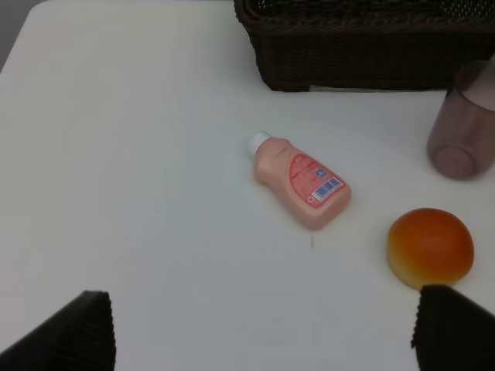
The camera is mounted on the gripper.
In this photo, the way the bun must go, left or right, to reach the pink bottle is left.
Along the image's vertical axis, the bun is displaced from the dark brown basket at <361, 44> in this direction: down.
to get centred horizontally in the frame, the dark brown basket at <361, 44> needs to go left.
